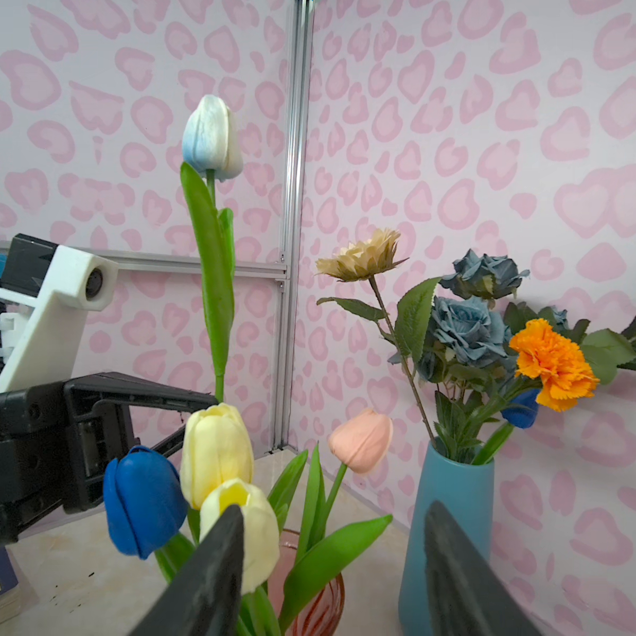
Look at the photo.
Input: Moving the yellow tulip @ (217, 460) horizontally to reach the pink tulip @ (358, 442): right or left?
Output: Right.
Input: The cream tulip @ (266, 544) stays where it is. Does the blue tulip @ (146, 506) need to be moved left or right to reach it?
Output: Right.
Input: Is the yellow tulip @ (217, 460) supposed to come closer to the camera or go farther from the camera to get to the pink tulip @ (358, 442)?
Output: Farther.
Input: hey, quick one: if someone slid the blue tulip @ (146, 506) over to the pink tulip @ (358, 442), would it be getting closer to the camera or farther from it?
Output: Farther.
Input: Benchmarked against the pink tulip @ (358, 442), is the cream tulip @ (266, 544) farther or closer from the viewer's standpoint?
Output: Closer.
